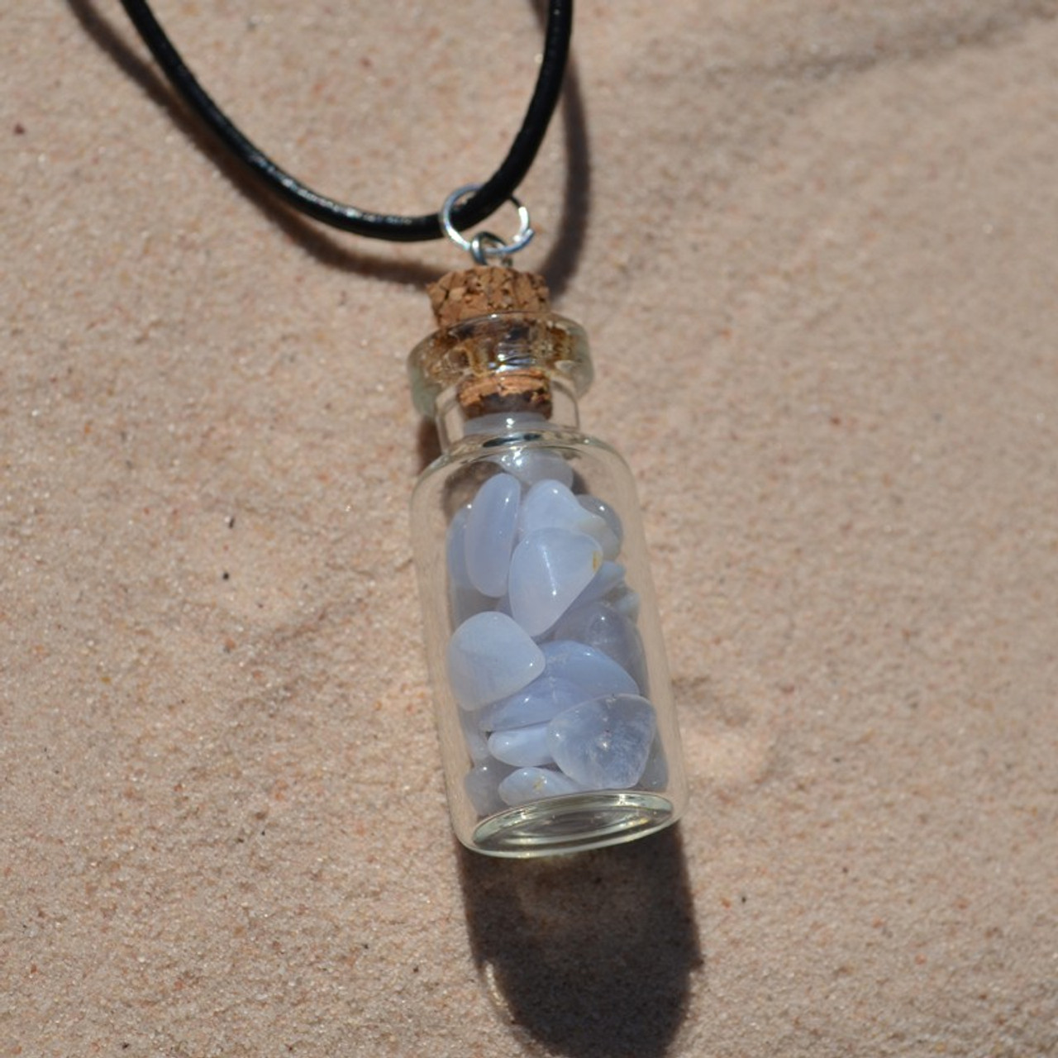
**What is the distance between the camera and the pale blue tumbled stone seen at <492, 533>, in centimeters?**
approx. 12.0 cm

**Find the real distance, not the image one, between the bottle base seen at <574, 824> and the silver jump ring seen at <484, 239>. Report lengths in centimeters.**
approx. 4.2 cm

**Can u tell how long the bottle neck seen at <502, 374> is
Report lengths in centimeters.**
approx. 1.2 cm

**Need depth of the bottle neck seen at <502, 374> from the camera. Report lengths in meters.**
approx. 0.125 m

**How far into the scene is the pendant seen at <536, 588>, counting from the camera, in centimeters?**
approx. 11.8 cm

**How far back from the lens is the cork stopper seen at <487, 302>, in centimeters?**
approx. 12.5 cm

